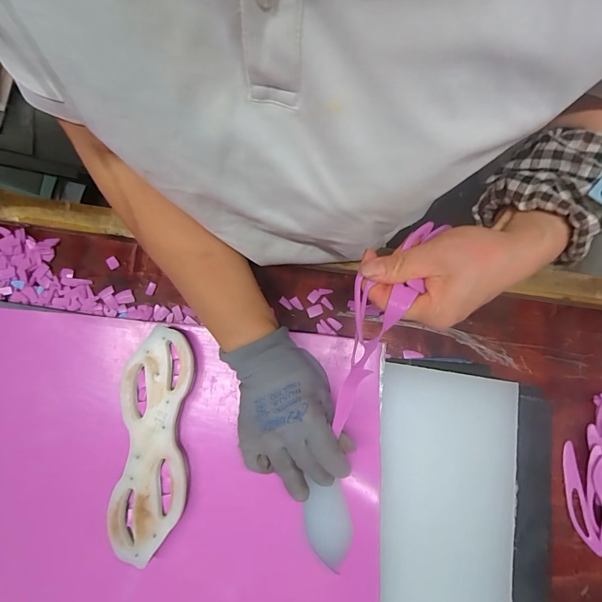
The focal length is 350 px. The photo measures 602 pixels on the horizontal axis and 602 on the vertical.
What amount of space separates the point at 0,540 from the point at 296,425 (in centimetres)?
45.8

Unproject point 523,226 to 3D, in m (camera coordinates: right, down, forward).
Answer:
(0.151, -0.050, 0.238)

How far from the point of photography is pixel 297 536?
324 millimetres

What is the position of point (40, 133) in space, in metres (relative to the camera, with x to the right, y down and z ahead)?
(-0.459, -0.295, 0.616)

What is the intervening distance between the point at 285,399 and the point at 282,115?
0.674 feet

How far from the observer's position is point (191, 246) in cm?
28.9

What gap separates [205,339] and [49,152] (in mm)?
553

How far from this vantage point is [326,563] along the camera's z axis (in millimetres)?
315

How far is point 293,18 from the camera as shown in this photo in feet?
0.500

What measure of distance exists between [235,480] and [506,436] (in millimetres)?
268

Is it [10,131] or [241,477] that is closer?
[241,477]

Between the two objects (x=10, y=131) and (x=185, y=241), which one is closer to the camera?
(x=185, y=241)

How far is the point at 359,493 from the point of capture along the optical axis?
0.312 meters

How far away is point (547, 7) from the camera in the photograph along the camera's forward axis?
13.4 cm

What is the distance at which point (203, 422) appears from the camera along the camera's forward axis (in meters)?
0.343

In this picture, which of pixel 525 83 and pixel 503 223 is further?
pixel 503 223

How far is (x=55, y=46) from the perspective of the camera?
0.528 feet

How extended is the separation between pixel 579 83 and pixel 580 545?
16.37 inches

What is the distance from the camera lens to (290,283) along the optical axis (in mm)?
410

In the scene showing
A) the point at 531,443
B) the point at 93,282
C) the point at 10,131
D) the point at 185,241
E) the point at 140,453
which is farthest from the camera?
the point at 10,131

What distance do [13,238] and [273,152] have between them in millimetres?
389

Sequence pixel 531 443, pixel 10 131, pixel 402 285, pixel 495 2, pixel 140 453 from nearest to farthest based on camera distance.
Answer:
pixel 495 2
pixel 402 285
pixel 140 453
pixel 531 443
pixel 10 131

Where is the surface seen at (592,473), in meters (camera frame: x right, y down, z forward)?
(0.294, 0.174, 0.353)
